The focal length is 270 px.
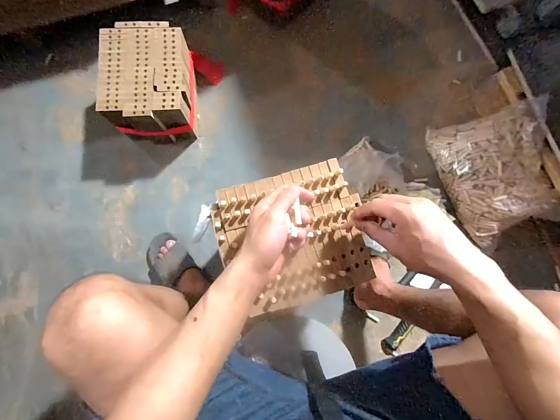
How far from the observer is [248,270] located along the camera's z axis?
318 millimetres

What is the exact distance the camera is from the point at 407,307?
58.8cm

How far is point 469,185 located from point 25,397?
1.28 meters

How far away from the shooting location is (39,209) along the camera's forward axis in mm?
810

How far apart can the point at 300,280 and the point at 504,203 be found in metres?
0.67

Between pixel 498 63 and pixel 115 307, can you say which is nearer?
pixel 115 307

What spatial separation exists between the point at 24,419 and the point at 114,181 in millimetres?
634

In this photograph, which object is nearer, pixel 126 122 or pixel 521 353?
pixel 521 353

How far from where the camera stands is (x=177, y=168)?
0.81m

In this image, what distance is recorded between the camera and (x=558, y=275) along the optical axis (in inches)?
31.68

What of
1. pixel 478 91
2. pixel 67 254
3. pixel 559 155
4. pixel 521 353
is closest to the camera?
pixel 521 353

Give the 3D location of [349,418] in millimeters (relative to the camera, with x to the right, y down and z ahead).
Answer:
(99, 302, 416)

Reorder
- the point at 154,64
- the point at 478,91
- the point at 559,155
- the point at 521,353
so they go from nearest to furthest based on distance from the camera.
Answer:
the point at 521,353 → the point at 154,64 → the point at 559,155 → the point at 478,91

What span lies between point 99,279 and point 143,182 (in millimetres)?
520

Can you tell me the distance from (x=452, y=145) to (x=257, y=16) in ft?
2.21

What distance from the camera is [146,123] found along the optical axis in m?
0.72

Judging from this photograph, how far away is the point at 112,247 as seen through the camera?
75.4cm

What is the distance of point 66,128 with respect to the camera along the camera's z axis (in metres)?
0.83

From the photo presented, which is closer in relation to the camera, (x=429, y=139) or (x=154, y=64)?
(x=154, y=64)

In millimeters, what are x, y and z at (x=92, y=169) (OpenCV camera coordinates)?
(-557, -121, 783)

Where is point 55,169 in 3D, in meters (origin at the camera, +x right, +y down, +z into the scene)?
(-0.713, -0.127, 0.829)

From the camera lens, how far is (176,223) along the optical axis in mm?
784

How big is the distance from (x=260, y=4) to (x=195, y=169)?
52.0 cm
